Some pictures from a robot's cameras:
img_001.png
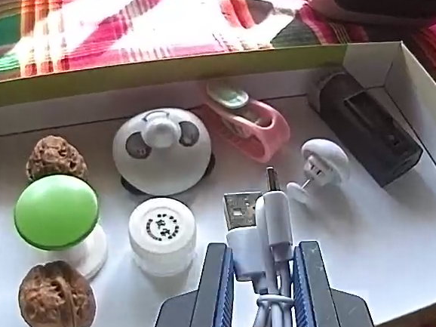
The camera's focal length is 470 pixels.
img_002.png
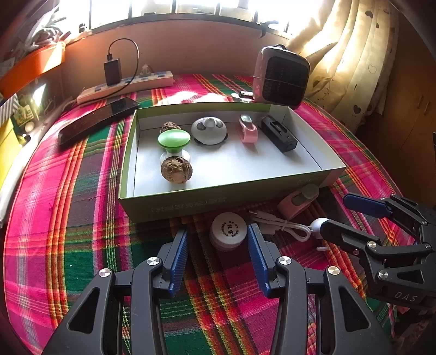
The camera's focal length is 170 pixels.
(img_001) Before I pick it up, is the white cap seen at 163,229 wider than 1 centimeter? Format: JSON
{"estimate": true}
